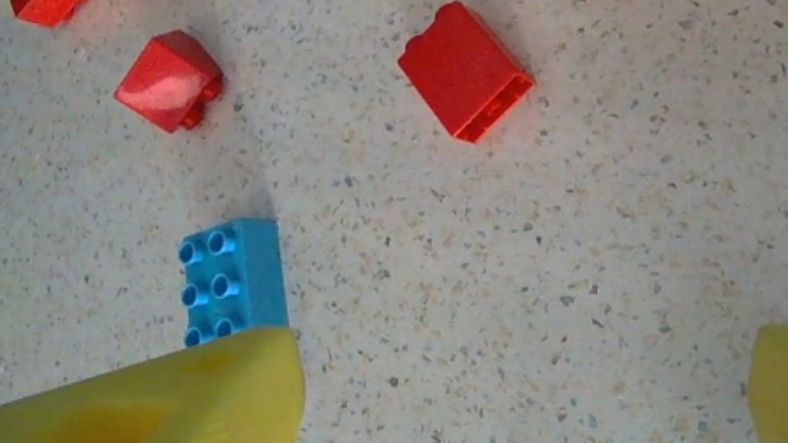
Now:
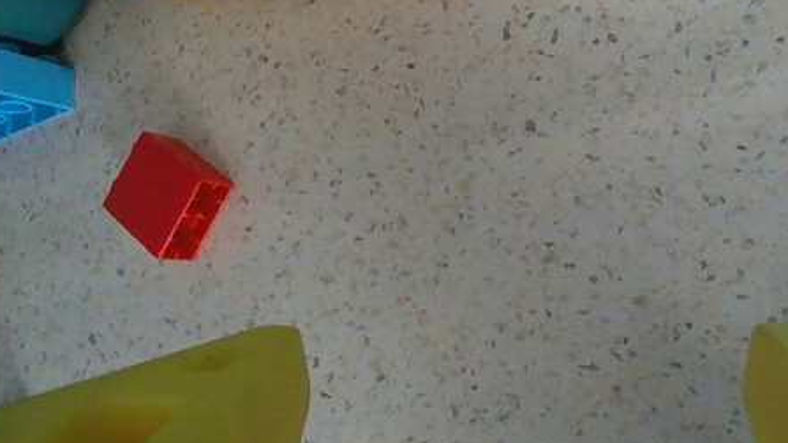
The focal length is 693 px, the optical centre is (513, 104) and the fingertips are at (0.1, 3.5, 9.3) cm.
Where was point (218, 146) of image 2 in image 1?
[524, 36]
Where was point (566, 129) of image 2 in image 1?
out of view
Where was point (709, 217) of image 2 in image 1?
out of view
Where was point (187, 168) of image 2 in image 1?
[503, 56]
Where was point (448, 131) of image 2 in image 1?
out of view
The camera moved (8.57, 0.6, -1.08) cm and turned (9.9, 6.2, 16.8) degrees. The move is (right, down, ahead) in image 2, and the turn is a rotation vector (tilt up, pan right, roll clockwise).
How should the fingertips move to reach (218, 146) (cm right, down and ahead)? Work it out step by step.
In image 1: (524, 36)
Lens distortion: small
Without the rotation = (524, 36) rotated by (-9.9, -6.2, -16.8) degrees = (447, 165)
Parallax in x = 447 - 218 = 229 px
Pixels from centre = 447 - 513 = -66 px
Depth = (focal length * move right - pixels from centre * move ahead) / parallax = (693 * 8.57 - (-66) * (-1.08)) / 229 = (5939.01 - 71.28) / 229 = 5867.73 / 229 = 25.6 cm
Right of the camera = (x - centre x) * depth / focal length = (218 - 513) * 25.6 / 693 = -10.9 cm
Down from the camera = (y - centre y) * depth / focal length = (146 - 104) * 25.6 / 693 = 1.6 cm
Offset = (right, down, depth) - fingertips = (-10.9, 1.6, 25.6) - (0.1, 3.5, 9.3) = (-11.0, -1.9, 16.3) cm
If I closed now, would that point be between the fingertips? no
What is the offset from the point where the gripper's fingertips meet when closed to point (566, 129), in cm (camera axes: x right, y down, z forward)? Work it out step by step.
In image 1: out of view, so can't triangulate
Depth ~ 20.0 cm
Right of the camera = (x - centre x) * depth / focal length = (566 - 513) * 20.0 / 693 = 1.5 cm
Down from the camera = (y - centre y) * depth / focal length = (129 - 104) * 20.0 / 693 = 0.7 cm
Offset = (right, down, depth) - fingertips = (1.5, 0.7, 20.0) - (0.1, 3.5, 9.3) = (1.4, -2.8, 10.7) cm
If I closed now, would that point be between the fingertips? no
